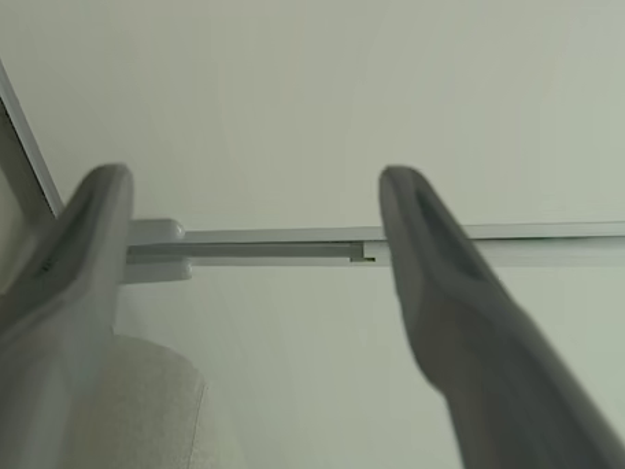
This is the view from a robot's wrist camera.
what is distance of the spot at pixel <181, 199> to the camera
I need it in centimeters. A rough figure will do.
90 cm
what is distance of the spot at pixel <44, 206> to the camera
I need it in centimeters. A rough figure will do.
101 cm
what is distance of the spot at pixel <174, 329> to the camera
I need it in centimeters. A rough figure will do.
110 cm
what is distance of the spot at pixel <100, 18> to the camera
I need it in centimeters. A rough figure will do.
71 cm
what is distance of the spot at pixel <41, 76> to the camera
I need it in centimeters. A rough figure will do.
77 cm
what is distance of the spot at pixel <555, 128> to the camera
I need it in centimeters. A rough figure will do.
78 cm
